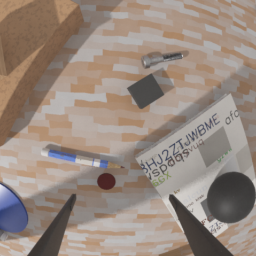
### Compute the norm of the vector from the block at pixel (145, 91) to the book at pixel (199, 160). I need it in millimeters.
approx. 108 mm

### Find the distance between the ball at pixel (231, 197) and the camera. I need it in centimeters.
approx. 15.0 cm

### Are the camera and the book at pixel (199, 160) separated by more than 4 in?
yes

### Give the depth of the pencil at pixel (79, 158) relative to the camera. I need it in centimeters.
approx. 18.1 cm

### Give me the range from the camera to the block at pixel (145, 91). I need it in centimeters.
approx. 17.3 cm

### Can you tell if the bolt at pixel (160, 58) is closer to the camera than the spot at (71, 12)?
no

